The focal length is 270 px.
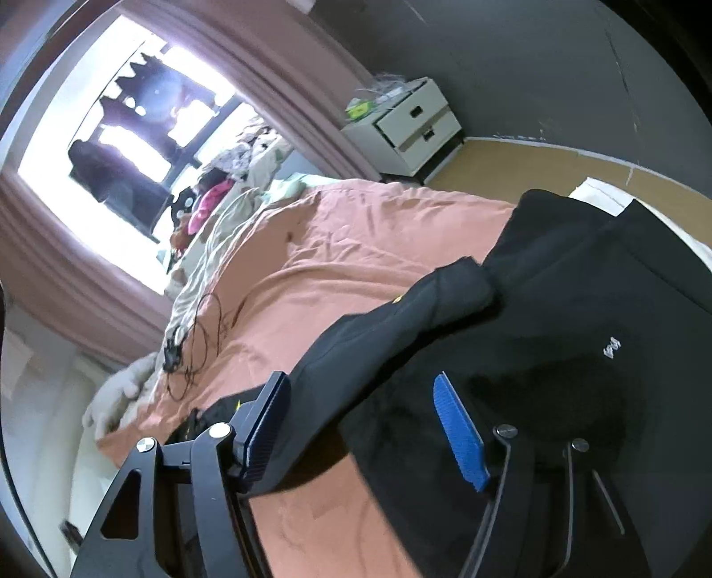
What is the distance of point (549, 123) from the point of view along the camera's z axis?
0.707 meters

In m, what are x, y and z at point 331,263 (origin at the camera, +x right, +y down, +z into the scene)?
(-0.047, -0.075, 0.465)

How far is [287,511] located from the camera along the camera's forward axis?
0.893ft

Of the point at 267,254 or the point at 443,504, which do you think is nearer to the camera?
the point at 443,504

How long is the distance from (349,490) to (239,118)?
2553 millimetres

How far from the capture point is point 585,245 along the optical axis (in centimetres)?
13.1

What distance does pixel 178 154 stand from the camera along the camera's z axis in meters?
1.496

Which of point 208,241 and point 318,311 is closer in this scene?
point 318,311

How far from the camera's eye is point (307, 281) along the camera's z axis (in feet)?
1.691

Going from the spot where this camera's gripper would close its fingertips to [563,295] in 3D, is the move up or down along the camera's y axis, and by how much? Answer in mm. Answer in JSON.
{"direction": "up", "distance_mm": 44}

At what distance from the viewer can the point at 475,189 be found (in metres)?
0.999

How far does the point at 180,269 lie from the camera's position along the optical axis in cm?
140.5

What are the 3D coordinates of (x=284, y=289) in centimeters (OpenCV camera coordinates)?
(-16.1, -3.9, 58.2)

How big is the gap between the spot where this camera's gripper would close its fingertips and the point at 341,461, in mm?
189

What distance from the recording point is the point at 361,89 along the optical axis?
3.856 ft

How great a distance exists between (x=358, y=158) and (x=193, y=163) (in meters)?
1.543

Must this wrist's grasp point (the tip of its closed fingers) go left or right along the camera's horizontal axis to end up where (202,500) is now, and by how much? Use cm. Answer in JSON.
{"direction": "left", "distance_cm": 3.8}

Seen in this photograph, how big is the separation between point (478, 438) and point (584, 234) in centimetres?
16.1

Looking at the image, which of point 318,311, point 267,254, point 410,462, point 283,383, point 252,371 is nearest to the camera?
point 283,383

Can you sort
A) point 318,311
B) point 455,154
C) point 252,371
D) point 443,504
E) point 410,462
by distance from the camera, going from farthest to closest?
1. point 455,154
2. point 252,371
3. point 318,311
4. point 410,462
5. point 443,504

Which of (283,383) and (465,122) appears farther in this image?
(465,122)

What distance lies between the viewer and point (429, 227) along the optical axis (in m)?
0.373

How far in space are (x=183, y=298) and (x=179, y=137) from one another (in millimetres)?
1200

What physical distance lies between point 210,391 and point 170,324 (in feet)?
2.489

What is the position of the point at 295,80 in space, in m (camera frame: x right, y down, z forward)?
(-0.329, -1.179, 1.038)

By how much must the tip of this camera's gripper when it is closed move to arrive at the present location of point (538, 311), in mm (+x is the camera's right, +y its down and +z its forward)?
(107, -34, 11)

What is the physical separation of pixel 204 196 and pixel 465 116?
1.554 m
